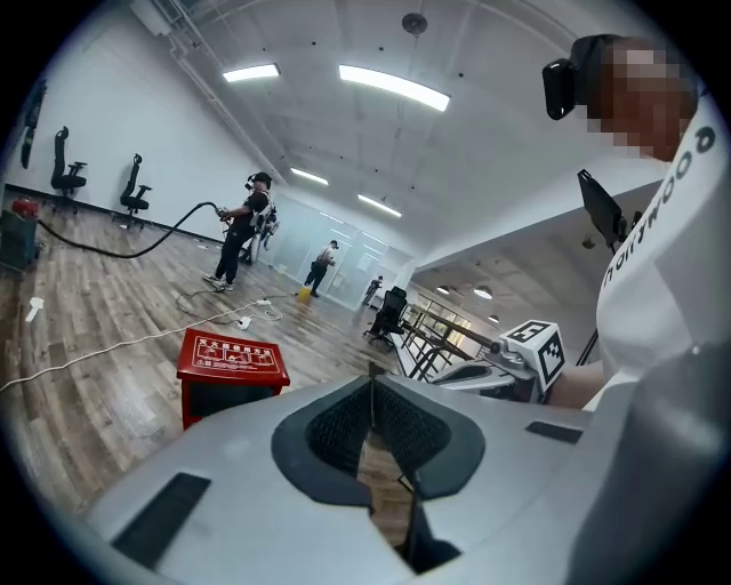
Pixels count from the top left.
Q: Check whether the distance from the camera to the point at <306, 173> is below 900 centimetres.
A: Yes
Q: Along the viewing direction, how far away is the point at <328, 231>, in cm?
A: 529.2 centimetres
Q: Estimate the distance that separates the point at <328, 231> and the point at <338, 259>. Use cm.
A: 101.4 centimetres
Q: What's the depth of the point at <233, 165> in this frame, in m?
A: 3.210 metres
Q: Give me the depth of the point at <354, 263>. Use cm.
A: 530.7 centimetres
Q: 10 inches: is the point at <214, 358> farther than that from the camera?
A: Yes
